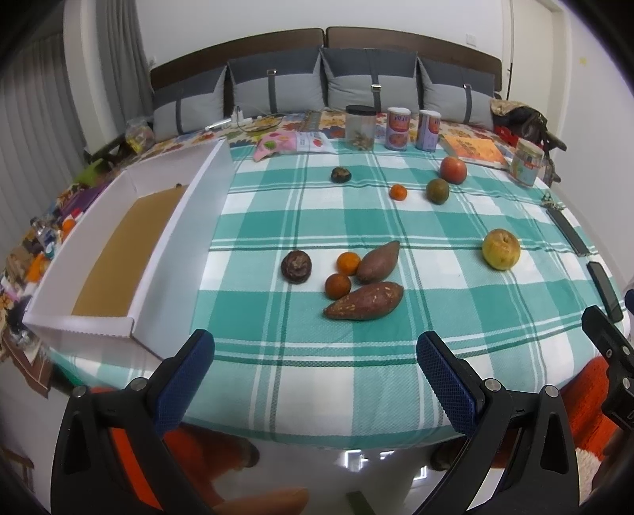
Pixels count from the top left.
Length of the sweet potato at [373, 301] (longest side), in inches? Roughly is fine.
4in
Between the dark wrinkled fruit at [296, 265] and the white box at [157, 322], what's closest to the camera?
The white box
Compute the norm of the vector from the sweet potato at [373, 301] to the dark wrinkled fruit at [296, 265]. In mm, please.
110mm
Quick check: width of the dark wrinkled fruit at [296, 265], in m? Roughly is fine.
0.04m
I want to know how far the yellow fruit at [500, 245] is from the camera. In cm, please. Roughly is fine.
28cm
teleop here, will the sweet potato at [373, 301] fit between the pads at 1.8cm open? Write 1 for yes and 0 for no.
0
